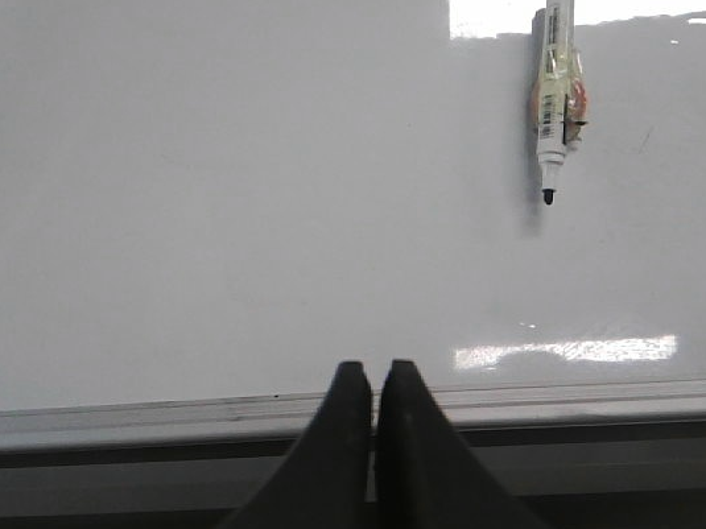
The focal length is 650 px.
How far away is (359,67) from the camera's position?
1.213 feet

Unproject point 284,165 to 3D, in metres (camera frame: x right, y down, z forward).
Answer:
(-0.038, -0.055, 0.360)

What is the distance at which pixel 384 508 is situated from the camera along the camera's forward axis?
0.100 metres

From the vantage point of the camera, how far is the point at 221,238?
0.354m

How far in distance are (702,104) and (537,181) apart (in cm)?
10.2

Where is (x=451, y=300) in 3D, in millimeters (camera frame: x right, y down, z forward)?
(51, 18, 337)

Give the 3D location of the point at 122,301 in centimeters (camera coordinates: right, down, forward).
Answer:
(-12.1, 1.9, 35.0)

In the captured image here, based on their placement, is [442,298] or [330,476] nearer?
[330,476]

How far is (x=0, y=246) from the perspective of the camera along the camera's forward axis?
363 millimetres

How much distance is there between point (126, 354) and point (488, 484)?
297 mm

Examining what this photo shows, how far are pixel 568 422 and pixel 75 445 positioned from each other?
240mm

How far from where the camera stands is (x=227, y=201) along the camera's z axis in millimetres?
358

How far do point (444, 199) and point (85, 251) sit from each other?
0.195 metres

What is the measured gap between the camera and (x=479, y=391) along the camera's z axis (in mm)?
332

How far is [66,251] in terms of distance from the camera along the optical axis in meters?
0.359

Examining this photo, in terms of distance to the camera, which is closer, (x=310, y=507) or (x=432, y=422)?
(x=310, y=507)

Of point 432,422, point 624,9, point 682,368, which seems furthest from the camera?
point 624,9

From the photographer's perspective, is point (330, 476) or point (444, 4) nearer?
point (330, 476)

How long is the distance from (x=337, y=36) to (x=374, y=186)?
0.316 ft

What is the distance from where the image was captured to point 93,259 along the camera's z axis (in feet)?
1.171

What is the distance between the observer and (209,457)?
0.333 metres

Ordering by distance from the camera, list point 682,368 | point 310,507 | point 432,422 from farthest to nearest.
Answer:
point 682,368 > point 432,422 > point 310,507

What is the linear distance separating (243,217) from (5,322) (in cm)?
13.4
